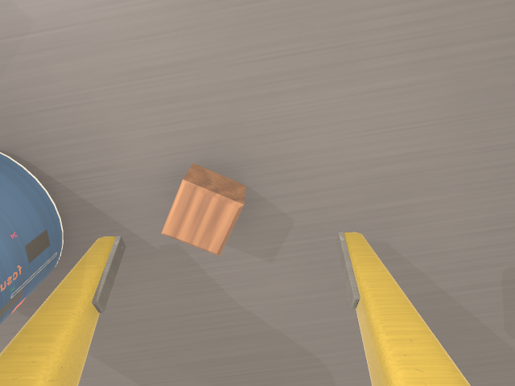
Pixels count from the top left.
Question: Please estimate how far point [298, 164] lies ahead of the gripper tips along its pointing axis. In mm, please. Answer in JSON.
Answer: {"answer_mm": 23}

Question: By how much, and which way, is point [298, 164] off to the side of the gripper in mm? Answer in JSON. Positive means right.
Answer: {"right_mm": 25}

Question: Please estimate how far point [178, 58] lies ahead of the gripper tips along its pointing axis. In mm, please. Answer in JSON.
Answer: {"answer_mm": 38}

Question: Relative to my fingertips, how far to the side is the block in mm? Answer in JSON. Positive means right.
Answer: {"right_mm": -7}

Question: Point [341, 61], left or right of the fingertips, and how much in mm? Answer in JSON. Positive means right.
Answer: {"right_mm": 39}

Question: Sideways adjustment for point [178, 58] in mm? Answer in JSON. Count right as positive.
Answer: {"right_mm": -17}

